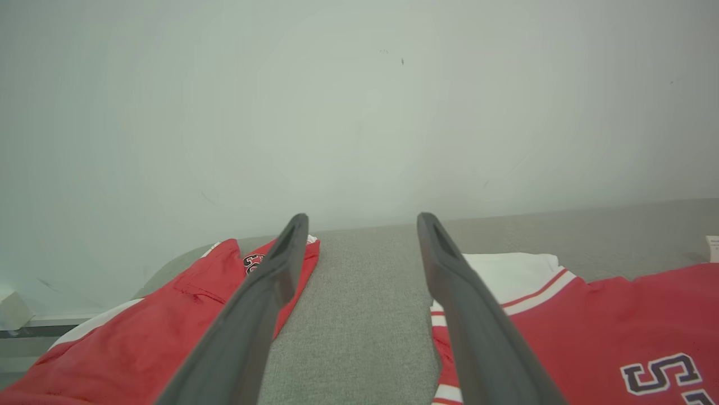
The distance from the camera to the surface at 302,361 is 0.23 metres.
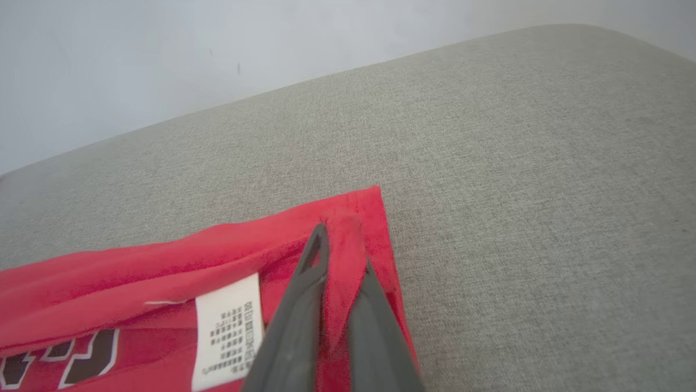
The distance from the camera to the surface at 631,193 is 0.14 metres.
